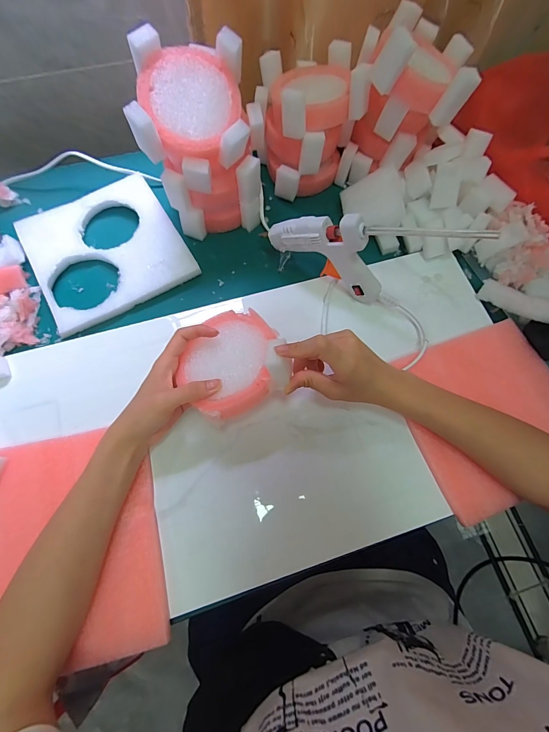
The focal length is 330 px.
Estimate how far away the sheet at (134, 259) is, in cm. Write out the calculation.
Endpoints: (37, 282), (174, 225)
True span ≈ 18.7 cm
Apparent span = √((174 − 37)² + (282 − 225)²) = 148 px
Depth = focal length × true span / apparent span = 330 × 18.7 / 148 = 41.7 cm
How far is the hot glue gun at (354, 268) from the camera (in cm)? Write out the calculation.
Endpoints: (268, 229), (497, 237)
True span ≈ 24.3 cm
Apparent span = √((497 − 268)² + (237 − 229)²) = 229 px
Depth = focal length × true span / apparent span = 330 × 24.3 / 229 = 35.0 cm
